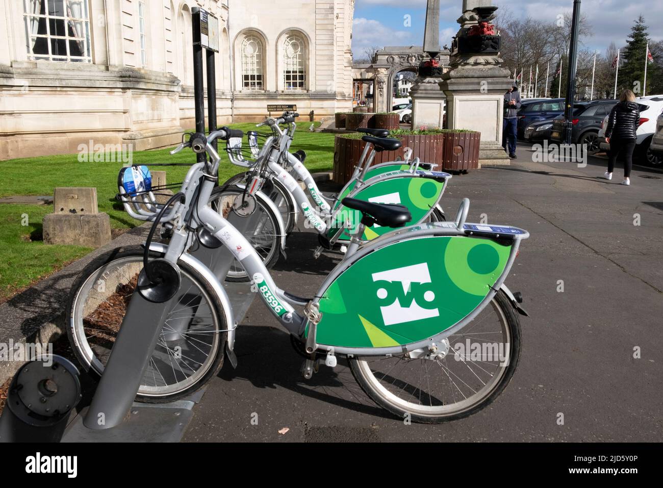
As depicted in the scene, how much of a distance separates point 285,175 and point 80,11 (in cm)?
1337

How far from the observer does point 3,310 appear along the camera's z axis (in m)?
4.11

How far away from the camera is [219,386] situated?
3689 millimetres

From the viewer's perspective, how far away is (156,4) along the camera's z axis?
19562mm

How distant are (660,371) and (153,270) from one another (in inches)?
126

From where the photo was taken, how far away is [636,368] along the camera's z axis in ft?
13.0

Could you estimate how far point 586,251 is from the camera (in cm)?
693

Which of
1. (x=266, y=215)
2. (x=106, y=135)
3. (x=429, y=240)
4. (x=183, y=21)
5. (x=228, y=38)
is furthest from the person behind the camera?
(x=228, y=38)

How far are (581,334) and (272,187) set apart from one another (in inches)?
120

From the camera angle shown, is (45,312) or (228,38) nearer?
(45,312)

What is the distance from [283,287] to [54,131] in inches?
491

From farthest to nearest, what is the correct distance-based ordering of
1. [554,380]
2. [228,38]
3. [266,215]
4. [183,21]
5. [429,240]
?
[228,38] → [183,21] → [266,215] → [554,380] → [429,240]

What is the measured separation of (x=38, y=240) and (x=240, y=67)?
33221mm

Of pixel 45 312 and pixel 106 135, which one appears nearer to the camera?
pixel 45 312

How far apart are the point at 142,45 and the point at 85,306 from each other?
17.0m

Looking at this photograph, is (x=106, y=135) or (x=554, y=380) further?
(x=106, y=135)

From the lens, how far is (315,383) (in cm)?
375

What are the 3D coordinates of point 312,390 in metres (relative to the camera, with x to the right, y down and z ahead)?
(-0.11, 0.88, 3.66)

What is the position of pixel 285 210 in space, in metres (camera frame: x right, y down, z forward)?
(-0.46, -0.34, 6.14)

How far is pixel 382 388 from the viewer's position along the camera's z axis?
3.31 m

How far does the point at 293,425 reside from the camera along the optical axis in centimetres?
326

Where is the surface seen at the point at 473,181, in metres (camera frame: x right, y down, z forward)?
(2.76, -1.21, 11.91)
